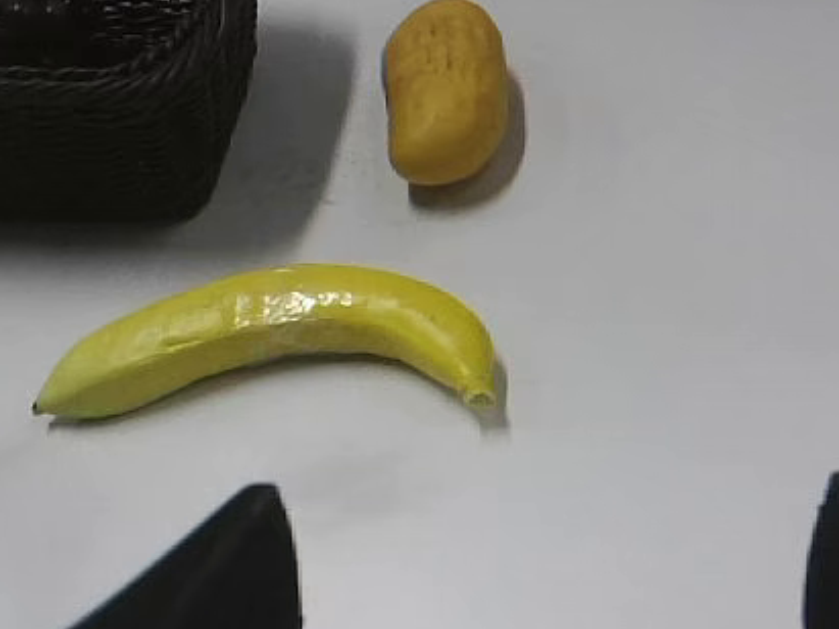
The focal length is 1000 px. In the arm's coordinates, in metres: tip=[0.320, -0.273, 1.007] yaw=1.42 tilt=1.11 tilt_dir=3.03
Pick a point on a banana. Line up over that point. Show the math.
Banana: at (270, 337)
Going straight down, the gripper lands: below the picture
Gap right in the picture ~ -0.133 m
Gap up in the picture ~ 0.214 m
Picture right, in the arm's axes = (cos(yaw), sin(yaw)) = (cos(1.42), sin(1.42)) = (0.150, 0.989)
Picture up, in the arm's axes = (-sin(yaw), cos(yaw)) = (-0.989, 0.150)
Move = gap right * picture right + gap up * picture up = -0.133 * (0.150, 0.989) + 0.214 * (-0.989, 0.150) = (-0.232, -0.099) m
Target = tip + move = (0.320, -0.273) + (-0.232, -0.099) = (0.088, -0.372) m
Length of the move = sqrt((-0.232)**2 + (-0.099)**2) = 0.252 m
Lined up to begin with (within 0.02 m)? 0.252 >= 0.02, so no
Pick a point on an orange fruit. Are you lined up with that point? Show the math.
Orange fruit: at (448, 88)
Going straight down, the gripper lands: below the picture
Gap right in the picture ~ -0.062 m
Gap up in the picture ~ 0.349 m
Picture right, in the arm's axes = (cos(yaw), sin(yaw)) = (cos(1.42), sin(1.42)) = (0.150, 0.989)
Picture up, in the arm's axes = (-sin(yaw), cos(yaw)) = (-0.989, 0.150)
Move = gap right * picture right + gap up * picture up = -0.062 * (0.150, 0.989) + 0.349 * (-0.989, 0.150) = (-0.354, -0.009) m
Target = tip + move = (0.320, -0.273) + (-0.354, -0.009) = (-0.034, -0.282) m
Length of the move = sqrt((-0.354)**2 + (-0.009)**2) = 0.354 m
Lined up (within 0.02 m)? 0.354 >= 0.02, so no
